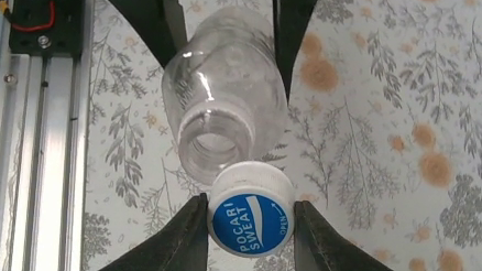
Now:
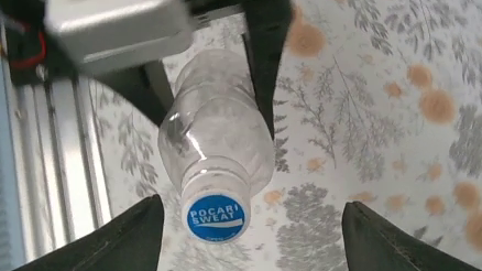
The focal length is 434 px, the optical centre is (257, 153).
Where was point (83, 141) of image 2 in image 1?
[70, 124]
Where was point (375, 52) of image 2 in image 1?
[386, 102]
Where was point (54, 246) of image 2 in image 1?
[12, 228]
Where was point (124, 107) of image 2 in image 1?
[123, 98]
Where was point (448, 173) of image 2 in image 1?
[436, 237]
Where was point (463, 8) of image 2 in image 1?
[475, 80]
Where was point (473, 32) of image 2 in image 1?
[481, 105]
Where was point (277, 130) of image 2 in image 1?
[276, 157]
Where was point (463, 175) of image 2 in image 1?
[450, 243]
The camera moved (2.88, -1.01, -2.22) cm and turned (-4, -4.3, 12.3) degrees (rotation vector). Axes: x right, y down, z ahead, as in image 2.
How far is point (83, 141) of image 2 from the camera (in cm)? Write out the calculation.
Match in image 1: (70, 124)
Lens distortion: small
Without the rotation = (70, 124) rotated by (4, 4.3, -12.3) degrees = (102, 131)
Shift in x = 102 − 83 = 19 px
Pixels from centre = 102 − 257 = -155 px
Depth = (focal length × move right − pixels from centre × move ahead) / shift = (434 × 2.88 − (-155) × (-2.22)) / 19 = (1249.92 − 344.1) / 19 = 905.82 / 19 = 47.7 cm
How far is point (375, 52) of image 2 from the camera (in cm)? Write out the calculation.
Match in image 1: (386, 102)
Lens distortion: small
Without the rotation = (386, 102) rotated by (4, 4.3, -12.3) degrees = (406, 38)
Shift in x = 406 − 375 = 31 px
Pixels from centre = 406 − 257 = 149 px
Depth = (focal length × move right − pixels from centre × move ahead) / shift = (434 × 2.88 − 149 × (-2.22)) / 31 = (1249.92 − (-330.78)) / 31 = 1580.7 / 31 = 51.0 cm
